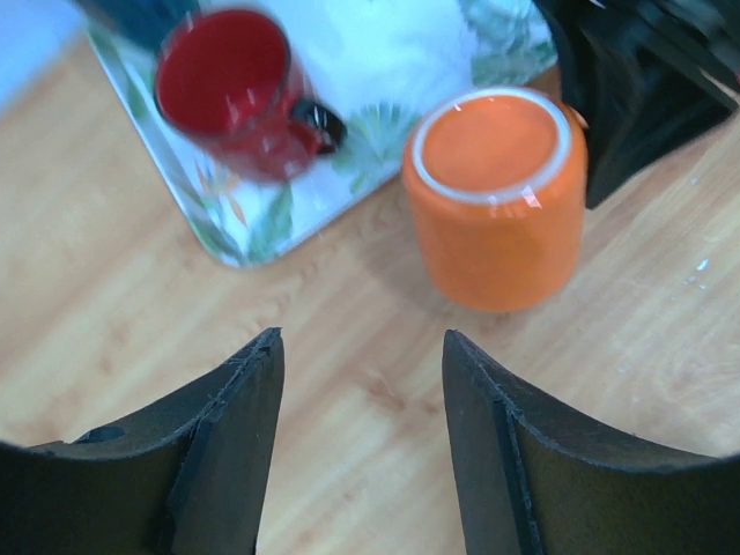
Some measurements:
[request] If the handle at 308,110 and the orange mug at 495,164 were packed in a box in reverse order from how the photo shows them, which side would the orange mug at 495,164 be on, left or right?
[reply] left
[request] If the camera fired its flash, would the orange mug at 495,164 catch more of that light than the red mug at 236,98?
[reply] yes
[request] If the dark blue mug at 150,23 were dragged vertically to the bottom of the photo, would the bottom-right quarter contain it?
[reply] no
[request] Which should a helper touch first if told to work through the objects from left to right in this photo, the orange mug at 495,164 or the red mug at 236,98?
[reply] the red mug
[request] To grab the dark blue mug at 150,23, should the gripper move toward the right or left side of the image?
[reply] left
